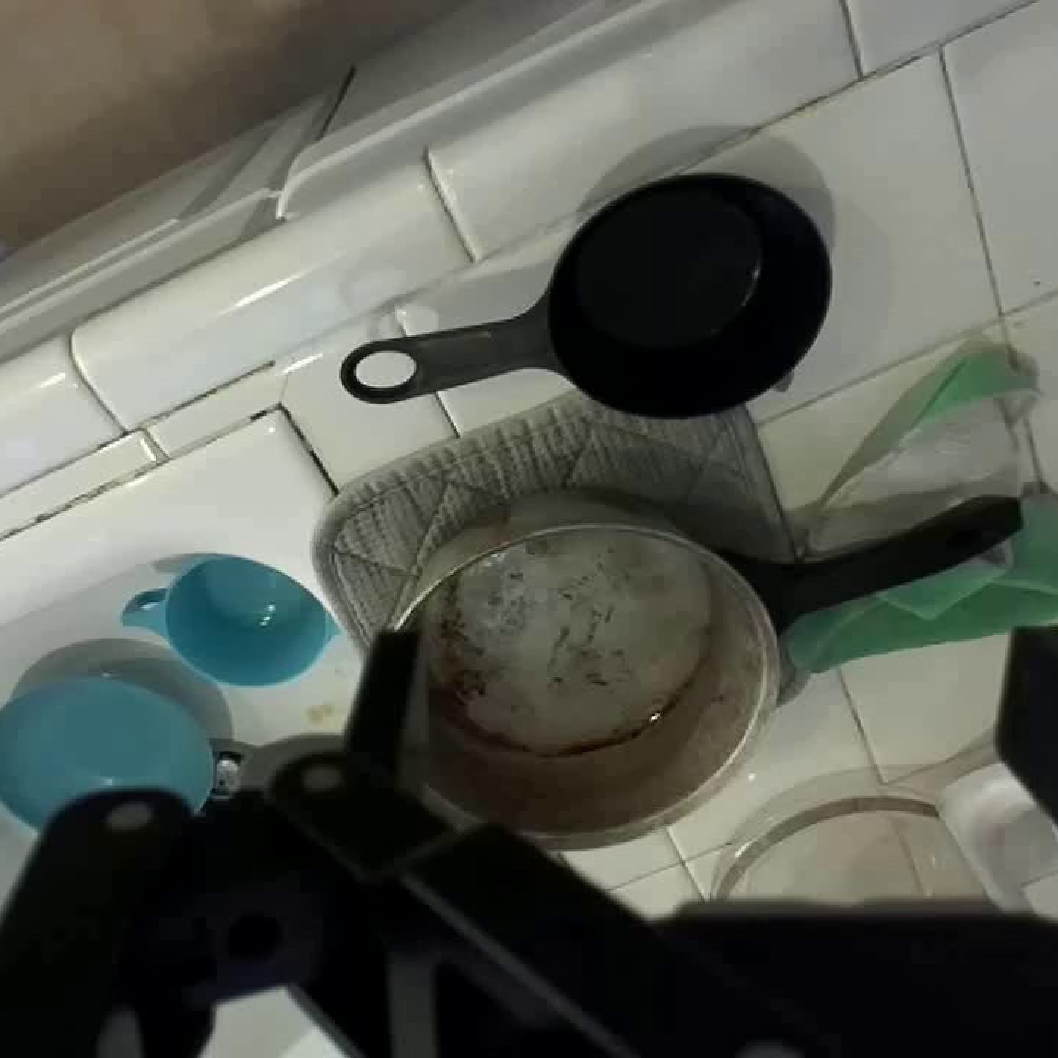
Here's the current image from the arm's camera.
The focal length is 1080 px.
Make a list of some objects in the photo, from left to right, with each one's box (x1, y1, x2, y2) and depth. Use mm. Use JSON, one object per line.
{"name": "teal cup", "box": [120, 555, 337, 686], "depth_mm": 653}
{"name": "gray quilted pot holder", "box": [313, 394, 794, 648], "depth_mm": 456}
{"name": "small black frying pan", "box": [341, 175, 832, 417], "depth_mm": 424}
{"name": "metal saucepan", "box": [394, 492, 1020, 848], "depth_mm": 498}

